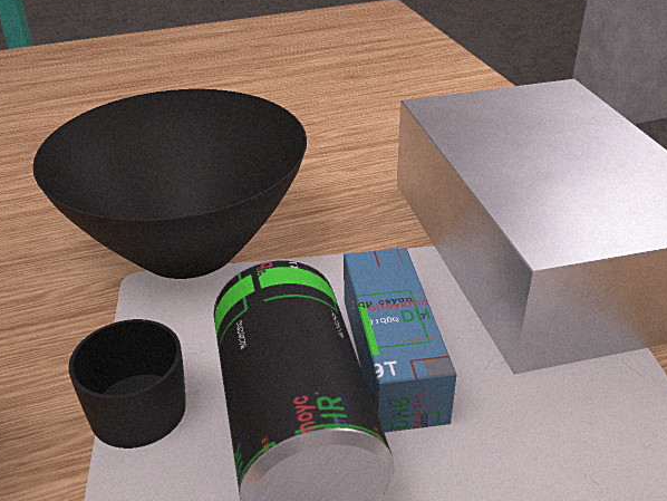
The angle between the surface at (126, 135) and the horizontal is 61 degrees.
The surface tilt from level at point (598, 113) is 0 degrees.
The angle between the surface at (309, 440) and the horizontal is 44 degrees.
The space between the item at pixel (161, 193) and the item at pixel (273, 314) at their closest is 3.5cm.
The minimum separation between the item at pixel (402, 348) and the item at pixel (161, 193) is 5.0cm.
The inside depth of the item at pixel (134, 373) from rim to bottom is 3.7cm.
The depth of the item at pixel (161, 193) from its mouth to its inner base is 7.6cm.
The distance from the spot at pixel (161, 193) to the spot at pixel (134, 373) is 16.1cm.
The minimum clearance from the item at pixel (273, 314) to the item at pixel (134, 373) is 1.8cm.
